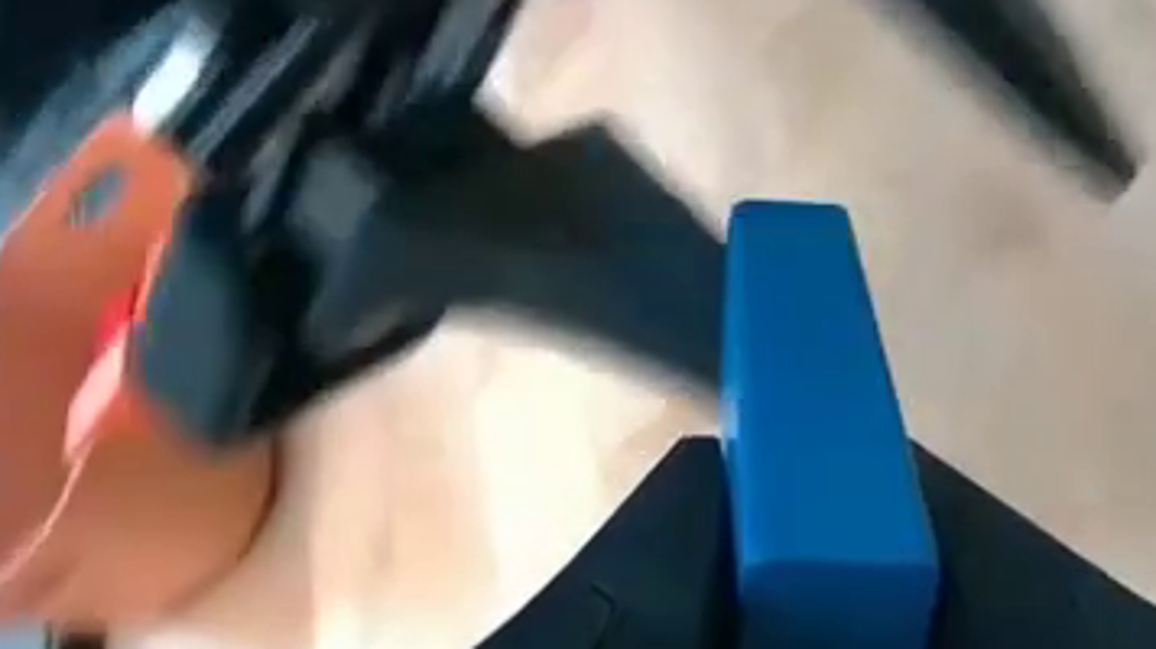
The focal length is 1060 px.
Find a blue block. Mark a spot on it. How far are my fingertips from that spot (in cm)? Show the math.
Where the fingertips would meet: pixel (797, 502), depth ≈ 11.0 cm
Blue block: pixel (826, 498), depth ≈ 7.7 cm
Ahead = object depth − fingertip depth = 7.7 − 11.0 = -3.3 cm
Right of the fingertips ≈ -0.1 cm
Down from the fingertips ≈ -0.6 cm
Total distance = √(ahead² + right² + down²) = √((-3.3)² + (-0.1)² + (-0.6)²) = 3.4 cm
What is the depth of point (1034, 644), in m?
0.065
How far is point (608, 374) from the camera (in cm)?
31.0
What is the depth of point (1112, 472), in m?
0.206
